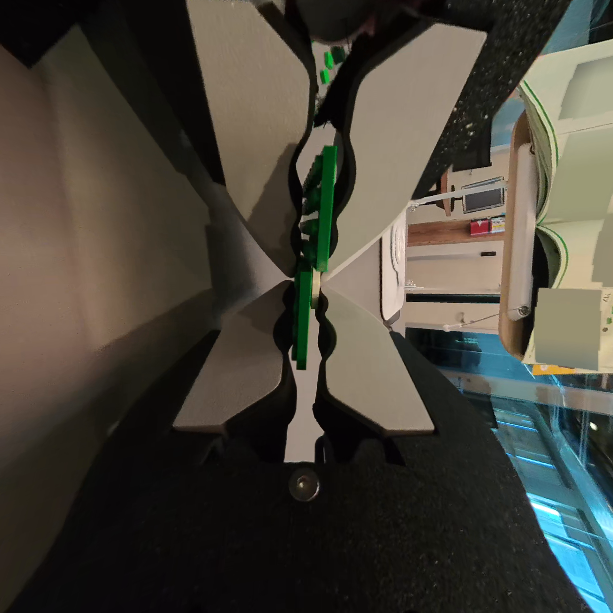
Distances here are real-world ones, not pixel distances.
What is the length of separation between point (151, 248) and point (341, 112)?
0.077 meters

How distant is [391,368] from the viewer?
79mm

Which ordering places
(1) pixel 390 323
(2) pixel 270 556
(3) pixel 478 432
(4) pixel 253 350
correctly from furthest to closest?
(1) pixel 390 323 → (4) pixel 253 350 → (3) pixel 478 432 → (2) pixel 270 556

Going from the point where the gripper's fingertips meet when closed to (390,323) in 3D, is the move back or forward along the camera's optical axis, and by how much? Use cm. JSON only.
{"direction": "forward", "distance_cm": 29.1}

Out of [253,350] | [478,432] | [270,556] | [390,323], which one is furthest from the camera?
[390,323]

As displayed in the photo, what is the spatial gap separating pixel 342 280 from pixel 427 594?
0.729 feet

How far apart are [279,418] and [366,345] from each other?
0.037 meters

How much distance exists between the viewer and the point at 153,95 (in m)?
0.092

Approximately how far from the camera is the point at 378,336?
9.2cm

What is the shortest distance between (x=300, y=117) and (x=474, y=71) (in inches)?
1.67

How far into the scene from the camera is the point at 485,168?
10.155 ft

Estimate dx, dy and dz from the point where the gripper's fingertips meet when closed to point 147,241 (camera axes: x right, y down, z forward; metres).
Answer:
(-0.057, -0.013, -0.051)

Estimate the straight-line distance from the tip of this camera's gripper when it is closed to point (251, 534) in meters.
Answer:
0.111

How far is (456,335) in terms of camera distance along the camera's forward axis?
3.562m

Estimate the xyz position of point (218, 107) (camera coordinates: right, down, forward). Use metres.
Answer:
(-0.023, -0.052, 0.067)

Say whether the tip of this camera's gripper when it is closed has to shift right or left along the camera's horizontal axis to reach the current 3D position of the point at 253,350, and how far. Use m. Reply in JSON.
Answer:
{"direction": "left", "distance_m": 0.018}

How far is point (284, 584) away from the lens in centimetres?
3.8

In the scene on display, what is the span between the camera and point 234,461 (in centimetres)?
5.6

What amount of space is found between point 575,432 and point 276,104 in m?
6.017

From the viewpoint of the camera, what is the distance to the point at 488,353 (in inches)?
135.37

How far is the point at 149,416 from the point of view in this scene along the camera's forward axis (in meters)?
0.065

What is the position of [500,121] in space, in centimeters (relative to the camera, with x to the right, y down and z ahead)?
(225.7, -215.6, 299.7)

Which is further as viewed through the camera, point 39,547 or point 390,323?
point 390,323

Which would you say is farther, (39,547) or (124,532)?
(39,547)

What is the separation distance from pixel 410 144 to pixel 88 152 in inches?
3.72

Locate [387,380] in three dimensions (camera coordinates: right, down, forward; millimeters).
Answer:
(24, 22, 75)
